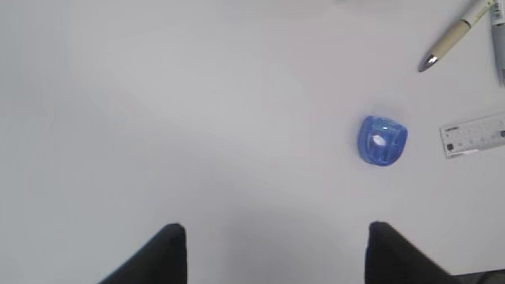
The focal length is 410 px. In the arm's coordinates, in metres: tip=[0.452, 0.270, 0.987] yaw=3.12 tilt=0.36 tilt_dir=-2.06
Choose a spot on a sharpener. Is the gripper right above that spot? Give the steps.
Sharpener: pixel (383, 142)
Spot straight below the gripper: (227, 168)
Error right in the picture ≈ 0.128 m
Error up in the picture ≈ 0.023 m
Picture right, in the arm's axes = (cos(yaw), sin(yaw)) = (cos(3.12), sin(3.12)) = (-1.000, 0.022)
Picture up, in the arm's axes = (-sin(yaw), cos(yaw)) = (-0.022, -1.000)
Move = error right × picture right + error up × picture up = 0.128 × (-1.000, 0.022) + 0.023 × (-0.022, -1.000) = (-0.129, -0.020) m
New position = tip + move = (0.452, 0.270) + (-0.129, -0.020) = (0.323, 0.250) m
Distance to move = √((-0.129)² + (-0.020)²) = 0.131 m
Lined up (within 0.02 m)? 0.131 ≥ 0.02, so no
